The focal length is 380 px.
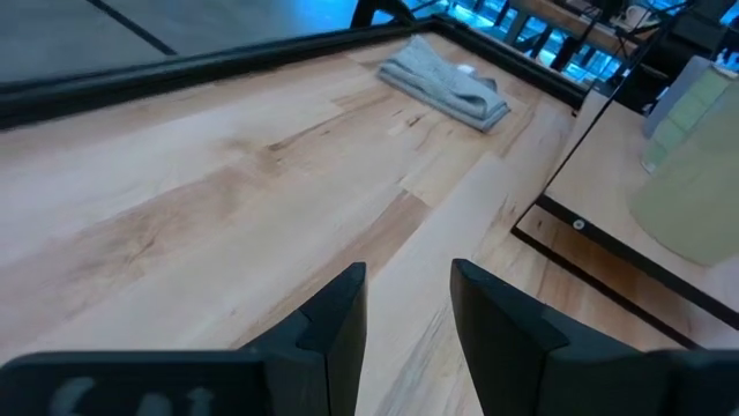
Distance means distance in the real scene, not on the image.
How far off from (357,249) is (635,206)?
241 mm

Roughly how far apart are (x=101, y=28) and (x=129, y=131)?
230.4 cm

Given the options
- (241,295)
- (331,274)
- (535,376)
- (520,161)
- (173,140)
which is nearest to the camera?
(535,376)

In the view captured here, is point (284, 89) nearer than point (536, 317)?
No

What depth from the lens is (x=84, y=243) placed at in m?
0.192

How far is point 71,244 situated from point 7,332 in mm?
48

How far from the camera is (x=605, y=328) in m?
0.270

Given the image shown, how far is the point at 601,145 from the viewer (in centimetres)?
41.2

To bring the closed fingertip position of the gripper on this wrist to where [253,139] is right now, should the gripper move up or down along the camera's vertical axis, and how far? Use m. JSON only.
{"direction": "up", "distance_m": 0.077}

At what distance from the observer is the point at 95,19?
6.567 ft

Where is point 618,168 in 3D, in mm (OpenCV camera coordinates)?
(249, -44, 376)

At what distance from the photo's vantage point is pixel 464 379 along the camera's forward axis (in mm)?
205

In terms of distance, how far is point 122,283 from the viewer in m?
0.183

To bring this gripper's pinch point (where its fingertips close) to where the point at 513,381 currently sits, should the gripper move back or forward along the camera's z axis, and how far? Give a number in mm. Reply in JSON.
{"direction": "back", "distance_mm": 40}

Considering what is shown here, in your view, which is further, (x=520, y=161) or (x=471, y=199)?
(x=520, y=161)

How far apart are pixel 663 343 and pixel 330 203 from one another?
0.271 metres

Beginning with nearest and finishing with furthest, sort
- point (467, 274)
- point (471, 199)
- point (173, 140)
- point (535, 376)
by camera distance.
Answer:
point (535, 376)
point (467, 274)
point (173, 140)
point (471, 199)

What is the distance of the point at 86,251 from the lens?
18.9 centimetres

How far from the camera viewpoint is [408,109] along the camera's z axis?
0.427 m

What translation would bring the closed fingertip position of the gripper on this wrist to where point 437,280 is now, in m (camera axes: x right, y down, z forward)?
(0.033, 0.027, 0.143)

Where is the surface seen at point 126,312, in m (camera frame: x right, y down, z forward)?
(-0.116, 0.047, 0.174)

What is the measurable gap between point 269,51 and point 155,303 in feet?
0.973

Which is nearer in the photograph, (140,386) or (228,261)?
(140,386)

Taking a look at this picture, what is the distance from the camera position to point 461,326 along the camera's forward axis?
9.6 cm

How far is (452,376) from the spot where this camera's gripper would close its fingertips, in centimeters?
12.3

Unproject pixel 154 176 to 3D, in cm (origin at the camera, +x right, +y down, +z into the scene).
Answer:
(-14.1, -2.3, 23.8)

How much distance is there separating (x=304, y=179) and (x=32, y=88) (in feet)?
0.594
